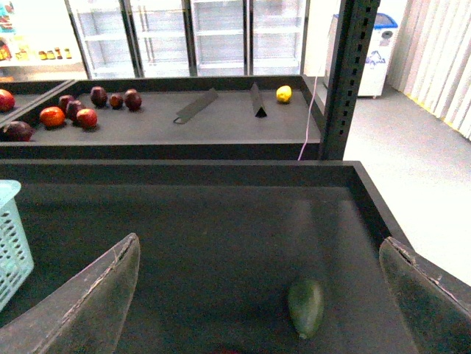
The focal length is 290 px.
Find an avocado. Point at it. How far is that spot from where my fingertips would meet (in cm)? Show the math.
Where the fingertips would meet: pixel (258, 246), depth ≈ 10.0 cm
Avocado: pixel (306, 307), depth ≈ 46.3 cm
Forward = object depth − fingertip depth = 46.3 − 10.0 = 36.3 cm
Right of the fingertips ≈ 10.4 cm
Down from the fingertips ≈ 17.8 cm
Straight-line distance = √(forward² + right² + down²) = √(36.3² + 10.4² + 17.8²) = 41.7 cm
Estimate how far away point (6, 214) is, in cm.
48.7
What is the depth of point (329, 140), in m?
0.752
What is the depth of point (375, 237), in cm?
62.3
